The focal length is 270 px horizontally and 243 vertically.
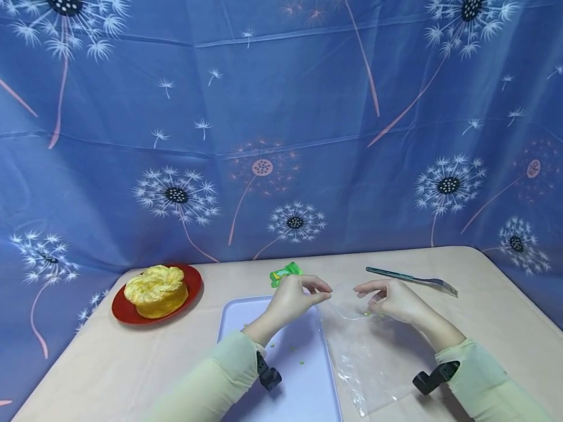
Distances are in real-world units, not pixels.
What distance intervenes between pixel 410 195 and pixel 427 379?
41.5 centimetres

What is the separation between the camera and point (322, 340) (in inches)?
21.24

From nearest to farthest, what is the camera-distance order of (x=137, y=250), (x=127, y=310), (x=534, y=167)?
1. (x=534, y=167)
2. (x=127, y=310)
3. (x=137, y=250)

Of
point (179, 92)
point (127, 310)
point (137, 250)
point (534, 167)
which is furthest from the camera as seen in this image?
point (137, 250)

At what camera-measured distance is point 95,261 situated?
0.710 metres

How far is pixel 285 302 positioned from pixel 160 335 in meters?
0.338

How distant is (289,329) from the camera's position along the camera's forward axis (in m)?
0.573

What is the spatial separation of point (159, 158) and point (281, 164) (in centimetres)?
24.0

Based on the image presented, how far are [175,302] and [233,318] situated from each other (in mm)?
164

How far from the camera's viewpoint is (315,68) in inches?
17.82

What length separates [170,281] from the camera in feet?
2.118

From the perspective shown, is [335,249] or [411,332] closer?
[411,332]

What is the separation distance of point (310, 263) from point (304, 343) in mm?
249

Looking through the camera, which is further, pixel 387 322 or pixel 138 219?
pixel 138 219

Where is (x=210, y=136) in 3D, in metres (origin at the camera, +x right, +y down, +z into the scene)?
(-0.130, -0.151, 0.509)

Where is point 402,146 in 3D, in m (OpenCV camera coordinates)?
(0.253, -0.149, 0.554)

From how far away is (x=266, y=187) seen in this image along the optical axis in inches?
23.25

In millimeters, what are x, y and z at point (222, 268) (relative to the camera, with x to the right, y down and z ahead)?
(-167, 180, 782)

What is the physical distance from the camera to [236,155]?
537 mm

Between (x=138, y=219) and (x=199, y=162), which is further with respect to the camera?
(x=138, y=219)

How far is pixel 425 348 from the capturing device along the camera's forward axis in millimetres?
509

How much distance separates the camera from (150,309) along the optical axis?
2.054ft

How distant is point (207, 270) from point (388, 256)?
1.690ft
